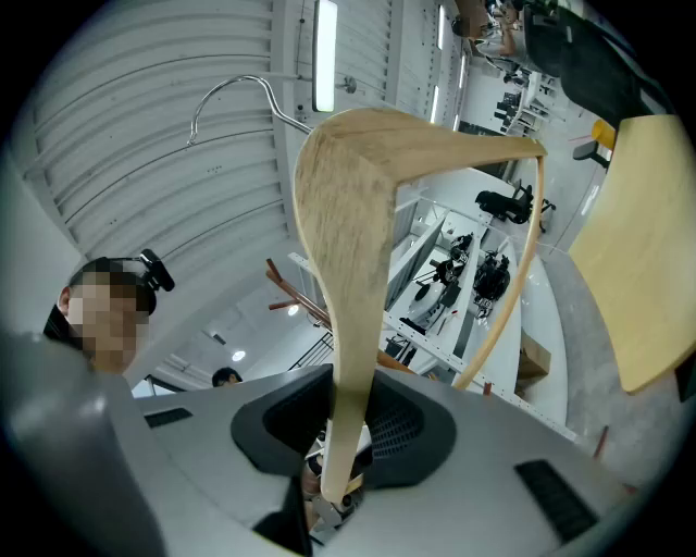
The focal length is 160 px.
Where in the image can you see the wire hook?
(271, 99)

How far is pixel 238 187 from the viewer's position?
1186 millimetres

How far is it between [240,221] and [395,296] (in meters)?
1.614

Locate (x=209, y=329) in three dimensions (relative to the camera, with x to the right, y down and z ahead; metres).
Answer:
(-3.535, 1.202, 3.317)

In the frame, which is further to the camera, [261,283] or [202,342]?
[202,342]

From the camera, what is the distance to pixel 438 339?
0.763 meters

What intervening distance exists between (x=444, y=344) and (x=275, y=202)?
1.870 metres

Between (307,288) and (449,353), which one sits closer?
(449,353)

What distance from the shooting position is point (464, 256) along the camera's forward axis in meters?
1.206

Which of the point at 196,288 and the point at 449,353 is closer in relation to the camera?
the point at 449,353

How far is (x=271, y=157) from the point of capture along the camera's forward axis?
4.098 ft

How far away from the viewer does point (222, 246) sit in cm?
132.0

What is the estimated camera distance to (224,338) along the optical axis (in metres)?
3.769

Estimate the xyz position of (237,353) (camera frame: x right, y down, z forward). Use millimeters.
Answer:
(-3475, 2224, 4291)

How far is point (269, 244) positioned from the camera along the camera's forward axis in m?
1.743

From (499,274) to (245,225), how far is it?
2385 mm

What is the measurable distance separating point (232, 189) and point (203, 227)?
0.412m

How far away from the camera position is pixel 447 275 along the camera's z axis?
4.242ft
